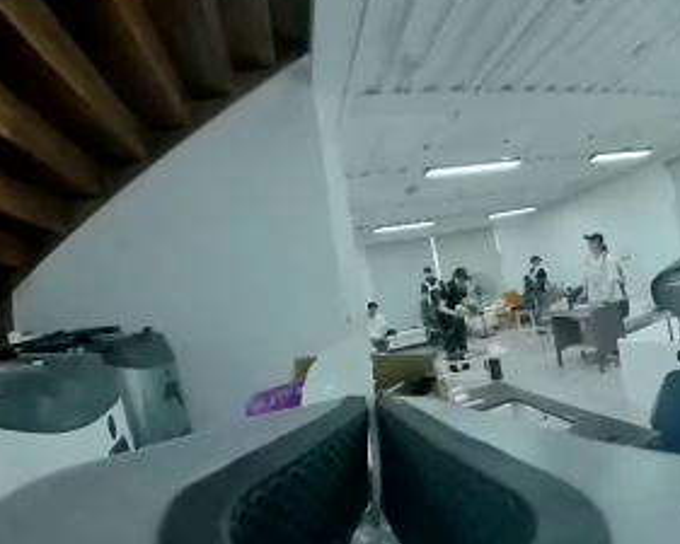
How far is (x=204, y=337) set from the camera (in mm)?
1712

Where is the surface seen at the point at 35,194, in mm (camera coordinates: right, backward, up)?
(-1358, -1343, 298)

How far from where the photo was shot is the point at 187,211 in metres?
1.739

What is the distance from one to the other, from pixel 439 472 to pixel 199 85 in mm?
1945

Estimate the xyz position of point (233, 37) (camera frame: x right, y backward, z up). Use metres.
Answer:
(-0.524, -1.490, 1.102)

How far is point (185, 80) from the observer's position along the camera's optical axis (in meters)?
1.541

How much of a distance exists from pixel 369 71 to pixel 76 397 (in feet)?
7.923

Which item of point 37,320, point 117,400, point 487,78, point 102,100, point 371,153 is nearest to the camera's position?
point 117,400

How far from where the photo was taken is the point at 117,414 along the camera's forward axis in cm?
77.9

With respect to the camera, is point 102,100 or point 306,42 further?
point 306,42

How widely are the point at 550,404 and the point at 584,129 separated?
366.5cm

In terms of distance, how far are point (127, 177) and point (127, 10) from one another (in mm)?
927

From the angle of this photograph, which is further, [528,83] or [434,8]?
[528,83]

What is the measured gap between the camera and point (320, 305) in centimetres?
182.4

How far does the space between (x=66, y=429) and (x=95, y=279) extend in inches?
52.91

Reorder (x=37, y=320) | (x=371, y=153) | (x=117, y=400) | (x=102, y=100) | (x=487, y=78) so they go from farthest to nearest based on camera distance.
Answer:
1. (x=371, y=153)
2. (x=487, y=78)
3. (x=37, y=320)
4. (x=102, y=100)
5. (x=117, y=400)

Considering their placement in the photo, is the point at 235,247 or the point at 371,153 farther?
the point at 371,153

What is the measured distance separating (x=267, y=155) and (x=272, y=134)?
130mm

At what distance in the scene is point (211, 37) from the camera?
1.283m

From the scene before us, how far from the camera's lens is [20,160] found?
1.121m

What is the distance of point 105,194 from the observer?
1.648 m

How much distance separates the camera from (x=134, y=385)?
118.9cm

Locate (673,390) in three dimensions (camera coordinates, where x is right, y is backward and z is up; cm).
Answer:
(137.6, -119.1, -55.1)
